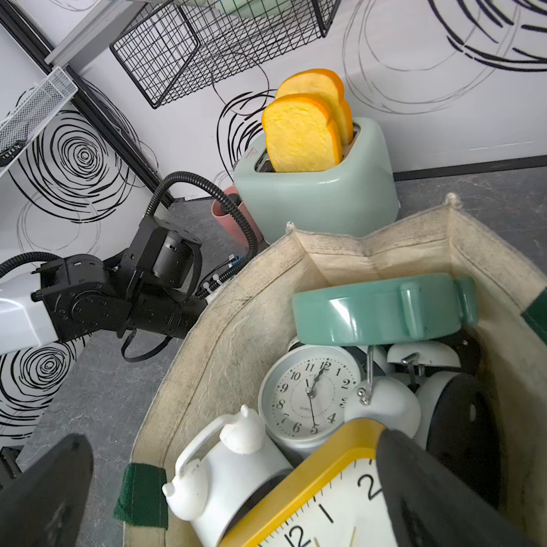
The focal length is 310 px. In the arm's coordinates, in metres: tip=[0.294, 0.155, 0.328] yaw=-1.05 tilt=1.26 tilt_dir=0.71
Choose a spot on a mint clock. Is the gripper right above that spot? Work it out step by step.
Mint clock: pixel (383, 308)
Spot straight below the gripper: (334, 500)
Gap right in the picture ≈ 0.055 m
Gap up in the picture ≈ 0.094 m
Picture right, in the arm's axes = (cos(yaw), sin(yaw)) = (cos(-1.05), sin(-1.05)) = (0.498, -0.867)
Picture up, in the arm's axes = (-sin(yaw), cos(yaw)) = (0.867, 0.498)
Move = gap right · picture right + gap up · picture up = 0.055 · (0.498, -0.867) + 0.094 · (0.867, 0.498) = (0.109, -0.001) m
Target = tip + move = (0.294, 0.155) + (0.109, -0.001) = (0.403, 0.154) m
Length of the move = √(0.109² + (-0.001)²) = 0.109 m
Lined up (within 0.02 m)? 0.109 ≥ 0.02, so no
